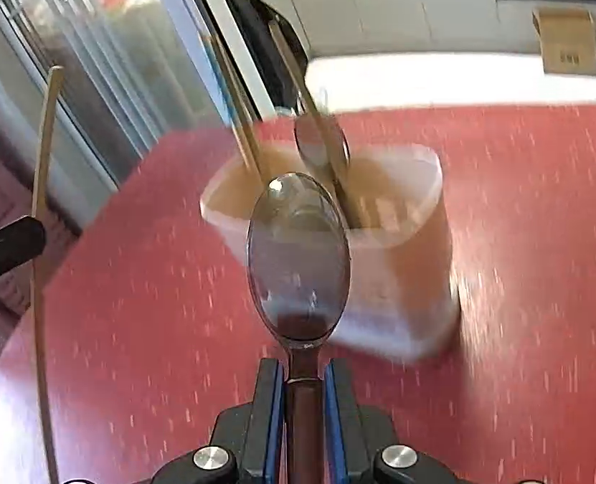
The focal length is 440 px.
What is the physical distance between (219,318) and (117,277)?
18.5cm

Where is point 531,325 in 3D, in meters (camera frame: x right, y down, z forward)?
(0.170, 0.060, 0.286)

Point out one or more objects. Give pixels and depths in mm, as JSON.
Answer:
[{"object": "dark-handled spoon", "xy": [300, 247], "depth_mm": 126}, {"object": "holder", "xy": [384, 275], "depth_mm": 241}]

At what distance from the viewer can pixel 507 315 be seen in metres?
0.300

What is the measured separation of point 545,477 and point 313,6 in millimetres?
2246

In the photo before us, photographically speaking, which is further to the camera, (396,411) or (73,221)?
(73,221)

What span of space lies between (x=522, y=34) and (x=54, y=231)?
204.0 centimetres

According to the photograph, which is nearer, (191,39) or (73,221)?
(191,39)

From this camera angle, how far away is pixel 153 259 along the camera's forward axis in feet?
1.664

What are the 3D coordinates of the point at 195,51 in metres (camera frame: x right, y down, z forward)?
(-0.164, -0.306, 0.651)

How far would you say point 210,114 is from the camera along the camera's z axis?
3.044ft

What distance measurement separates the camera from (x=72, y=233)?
152.8cm

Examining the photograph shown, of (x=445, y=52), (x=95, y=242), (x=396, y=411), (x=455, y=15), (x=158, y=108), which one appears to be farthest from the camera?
(x=445, y=52)

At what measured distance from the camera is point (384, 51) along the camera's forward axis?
2.022 m

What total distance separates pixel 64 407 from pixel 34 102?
992mm

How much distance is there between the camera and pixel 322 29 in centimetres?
210.0

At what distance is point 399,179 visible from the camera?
272 millimetres

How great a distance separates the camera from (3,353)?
0.495 metres
